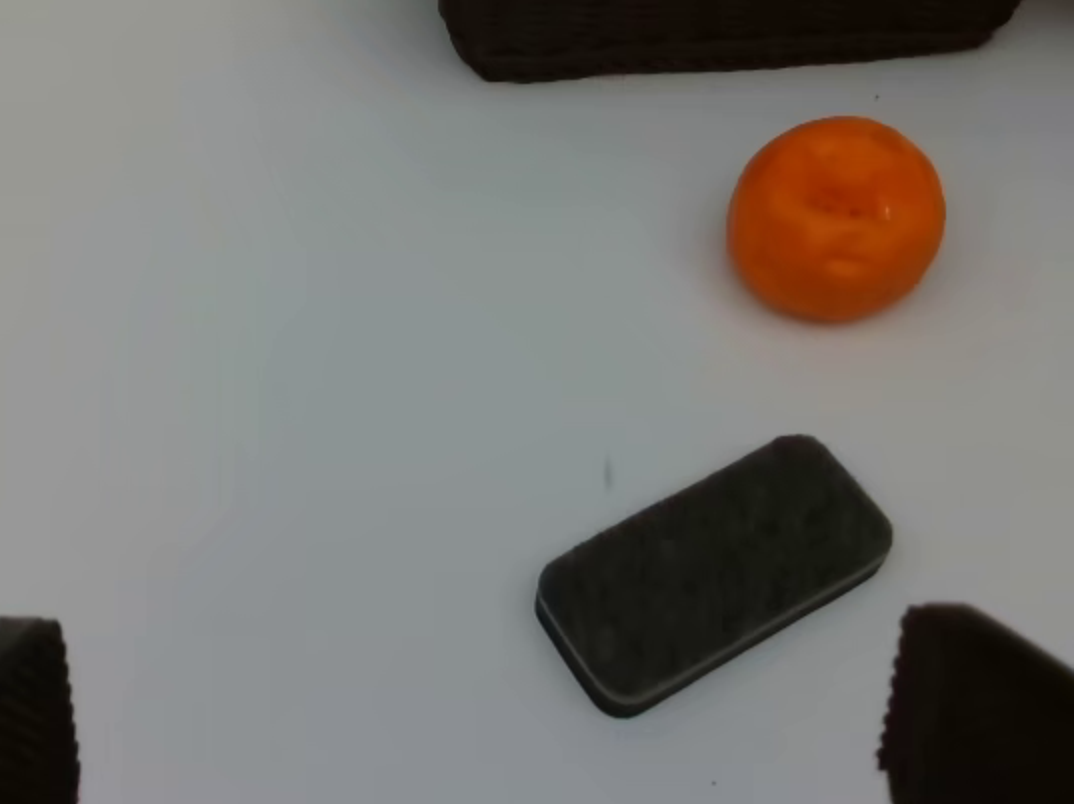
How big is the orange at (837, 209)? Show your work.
Physical span ≈ 7.3 cm
Edges: (837, 119), (837, 321)
Span in pixels = 321 - 119 = 202 px
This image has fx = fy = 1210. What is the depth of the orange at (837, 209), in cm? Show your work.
Distance from the camera = focal length * physical span / span in pixels = 1210 * 7.3 / 202 = 43.7 cm
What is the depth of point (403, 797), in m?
0.356
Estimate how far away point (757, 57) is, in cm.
51.9
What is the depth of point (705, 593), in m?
0.375
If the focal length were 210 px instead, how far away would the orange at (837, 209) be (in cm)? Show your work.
Distance from the camera = focal length * physical span / span in pixels = 210 * 7.3 / 202 = 7.6 cm
